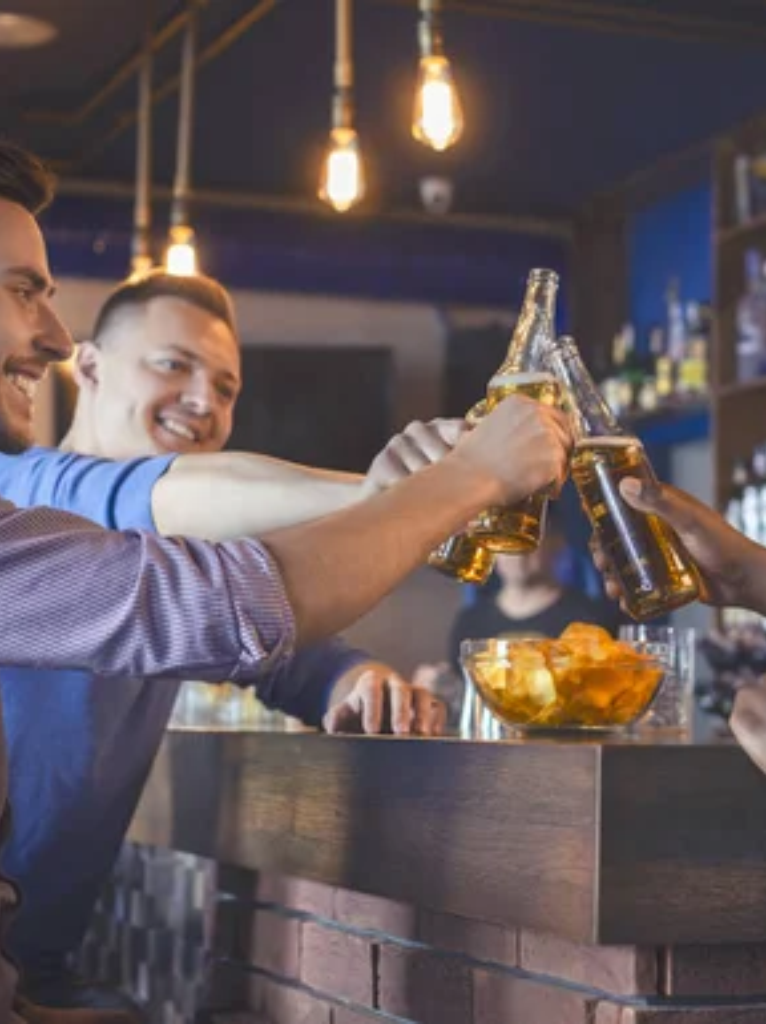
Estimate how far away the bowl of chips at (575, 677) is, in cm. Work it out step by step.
Edge pixels: (465, 674), (664, 672)
Actual size: about 18.9 cm
Size in pixels = sqrt((664 - 465)^2 + (674 - 672)^2) = 199 px
Focal length: about 1900 px
Distance from the camera = focal length * actual size / size in pixels = 1900 * 18.9 / 199 = 180.5 cm
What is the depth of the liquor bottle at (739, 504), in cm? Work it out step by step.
Edge pixels: (742, 460), (742, 533)
Actual size: about 21.8 cm
Size in pixels = 533 - 460 = 73 px
Distance from the camera = focal length * actual size / size in pixels = 1900 * 21.8 / 73 = 567.4 cm
